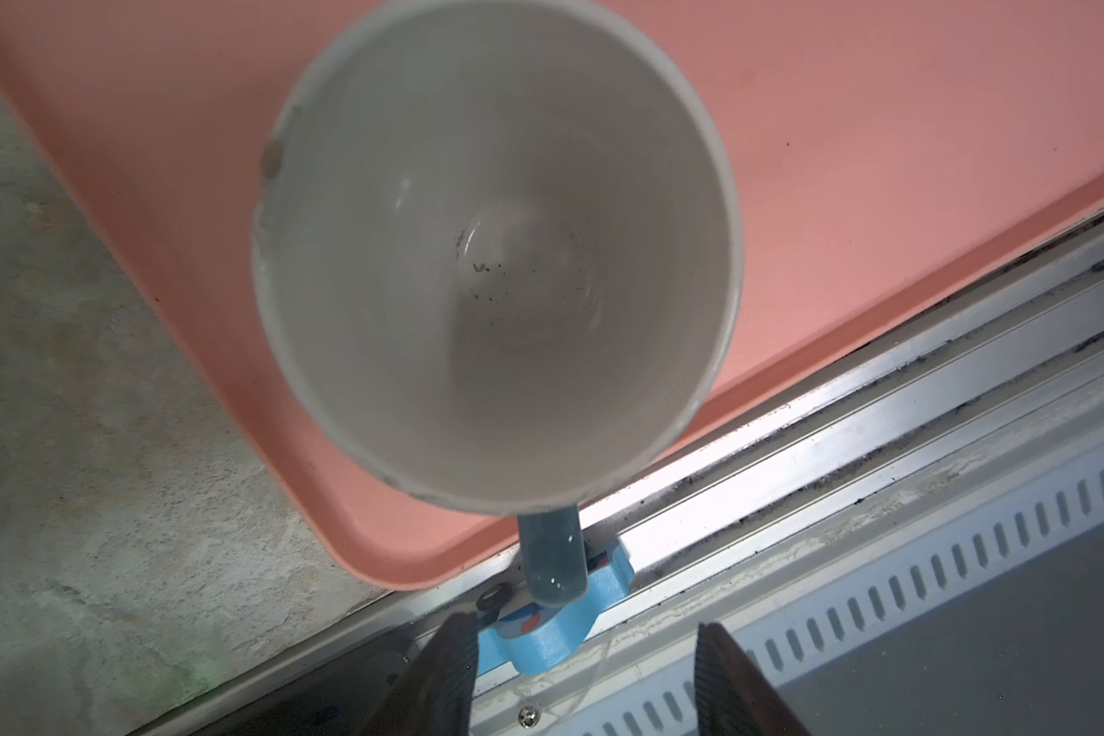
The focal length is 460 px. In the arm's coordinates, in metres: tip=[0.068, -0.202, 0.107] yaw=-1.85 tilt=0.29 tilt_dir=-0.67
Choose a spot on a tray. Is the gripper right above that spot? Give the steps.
Tray: pixel (946, 117)
Going straight down, the gripper lands at: (564, 445)
Offset right in the picture ≈ 0.149 m
Offset up in the picture ≈ 0.121 m
Picture right, in the arm's axes = (cos(yaw), sin(yaw)) = (cos(-1.85), sin(-1.85)) = (-0.276, -0.961)
Picture up, in the arm's axes = (-sin(yaw), cos(yaw)) = (0.961, -0.276)
Move = offset right · picture right + offset up · picture up = 0.149 · (-0.276, -0.961) + 0.121 · (0.961, -0.276) = (0.075, -0.177) m
Target = tip + move = (0.068, -0.202) + (0.075, -0.177) = (0.143, -0.379) m
Length of the move = √(0.075² + (-0.177)²) = 0.192 m
Lined up (within 0.02 m)? 0.192 ≥ 0.02, so no
